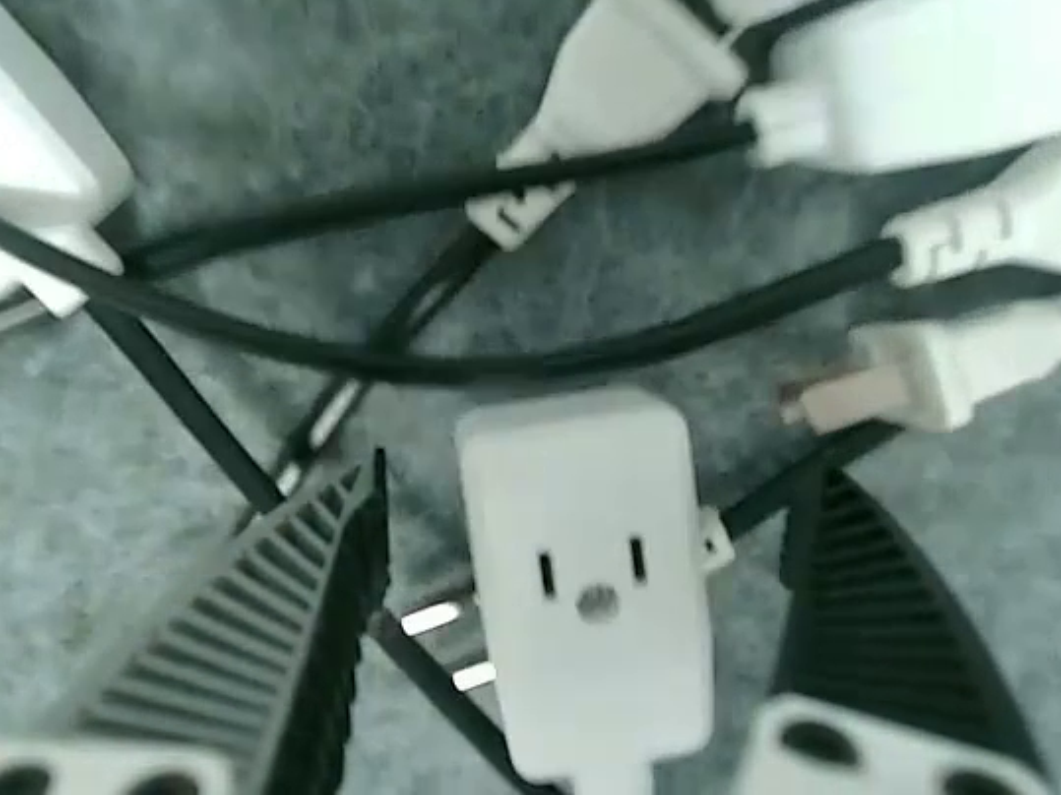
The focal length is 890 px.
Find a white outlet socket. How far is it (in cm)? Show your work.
Position in the image: (583, 567)
Opposite edges: (481, 609), (704, 580)
Size in the image = √((704 - 481)² + (609 - 580)²) = 225 px
Actual size ≈ 2.9 cm
Depth = focal length × actual size / size in the image = 890 × 2.9 / 225 = 11.5 cm
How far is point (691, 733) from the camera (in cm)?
12.0
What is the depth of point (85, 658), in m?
0.158
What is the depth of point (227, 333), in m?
0.123
